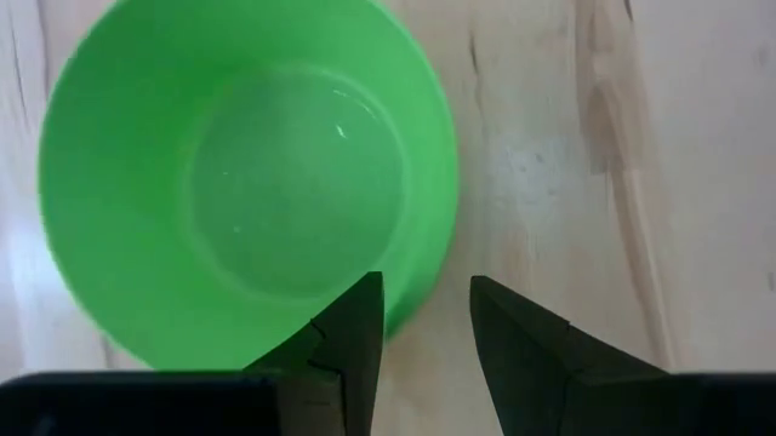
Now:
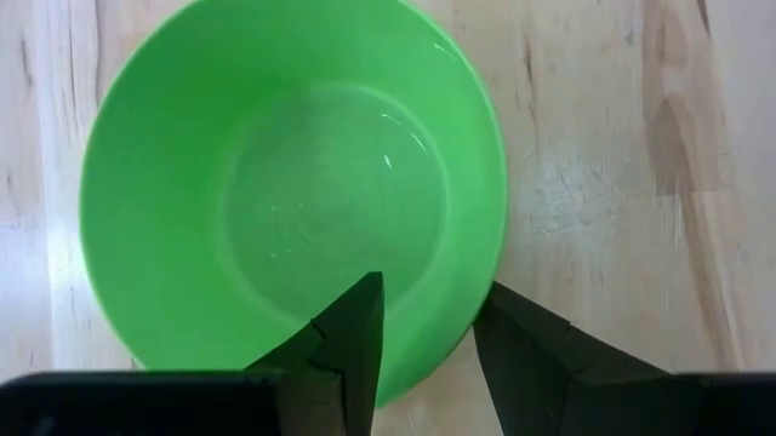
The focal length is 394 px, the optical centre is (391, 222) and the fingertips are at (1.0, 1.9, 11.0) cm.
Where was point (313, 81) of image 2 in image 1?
[272, 64]
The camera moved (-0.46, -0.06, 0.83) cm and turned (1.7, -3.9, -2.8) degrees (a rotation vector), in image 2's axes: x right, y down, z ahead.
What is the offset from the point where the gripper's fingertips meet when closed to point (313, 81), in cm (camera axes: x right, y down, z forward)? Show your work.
In image 1: (272, 64)
Lens distortion: small
Without the rotation = (272, 64) rotated by (-1.7, 3.9, 2.8) degrees = (309, 75)
Shift in y = 75 - 81 = -6 px, too small to triangulate
Depth by eye ~ 14.2 cm
Right of the camera = (x - centre x) * depth / focal length = (313 - 391) * 14.2 / 394 = -2.8 cm
Down from the camera = (y - centre y) * depth / focal length = (81 - 222) * 14.2 / 394 = -5.1 cm
Offset = (right, down, depth) - fingertips = (-2.8, -5.1, 14.2) - (1.0, 1.9, 11.0) = (-3.8, -7.0, 3.2) cm
Between the fingers? no
